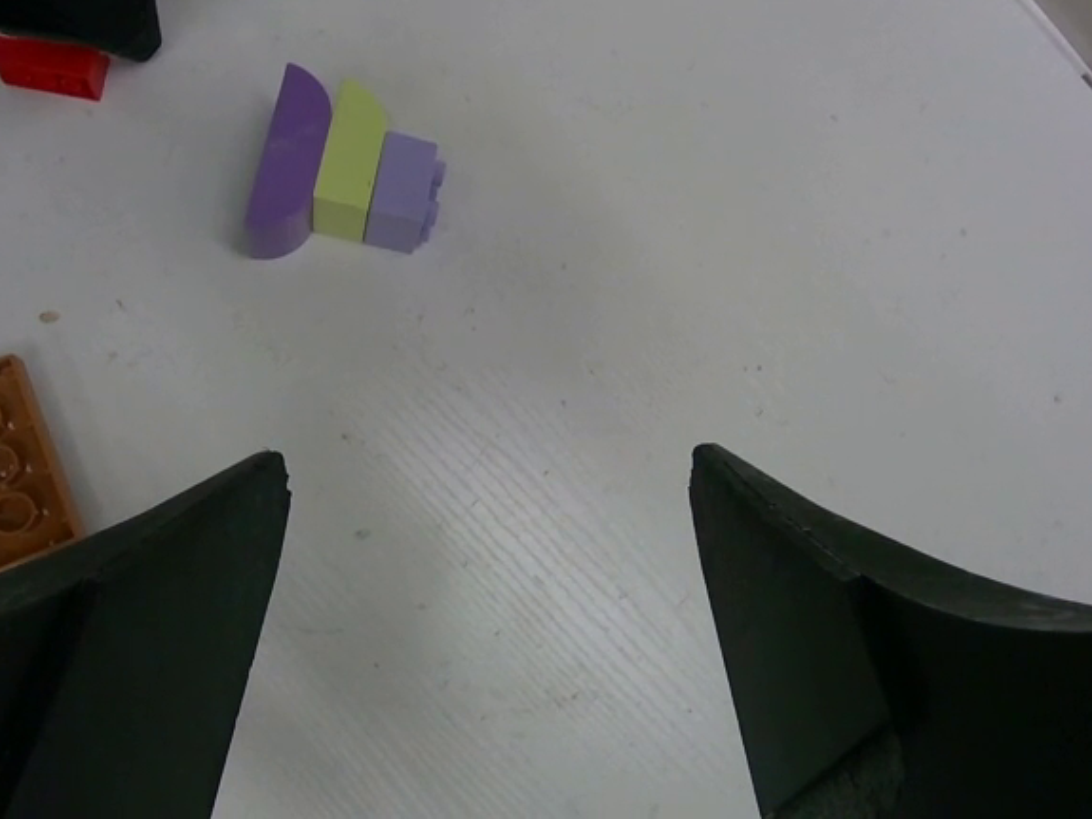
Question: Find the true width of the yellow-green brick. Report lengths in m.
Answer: 0.018 meters.

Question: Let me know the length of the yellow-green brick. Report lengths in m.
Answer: 0.054 meters.

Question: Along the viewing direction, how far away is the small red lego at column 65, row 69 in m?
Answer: 0.259 meters.

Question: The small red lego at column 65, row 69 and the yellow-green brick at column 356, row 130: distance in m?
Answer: 0.103 meters.

